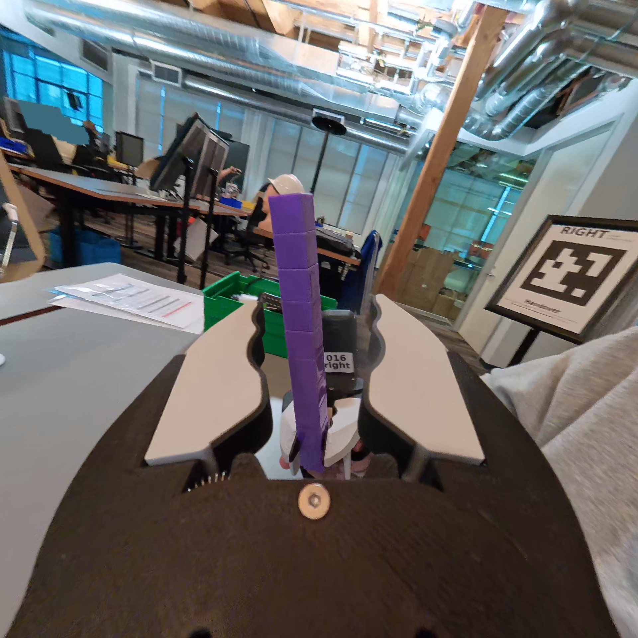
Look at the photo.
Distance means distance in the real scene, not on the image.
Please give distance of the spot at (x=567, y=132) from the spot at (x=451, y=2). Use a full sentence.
A string stretched from the spot at (x=567, y=132) to the spot at (x=451, y=2) would measure 1.88 m.

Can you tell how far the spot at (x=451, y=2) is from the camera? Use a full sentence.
The camera's distance to the spot at (x=451, y=2) comes out to 1.91 m.

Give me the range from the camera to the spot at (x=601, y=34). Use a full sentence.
The camera sees the spot at (x=601, y=34) at a depth of 1.63 m.

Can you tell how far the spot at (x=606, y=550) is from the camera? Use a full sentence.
Judging by eye, the spot at (x=606, y=550) is 0.22 m from the camera.

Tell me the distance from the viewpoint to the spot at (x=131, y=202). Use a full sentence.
The spot at (x=131, y=202) is at a depth of 2.07 m.

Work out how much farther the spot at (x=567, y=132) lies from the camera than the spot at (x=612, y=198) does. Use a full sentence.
The distance from the camera to the spot at (x=567, y=132) exceeds that to the spot at (x=612, y=198) by 0.57 m.

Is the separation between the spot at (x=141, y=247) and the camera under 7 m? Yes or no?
Yes.

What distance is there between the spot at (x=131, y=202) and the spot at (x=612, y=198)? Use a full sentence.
The distance separating the spot at (x=131, y=202) and the spot at (x=612, y=198) is roughly 3.87 m.

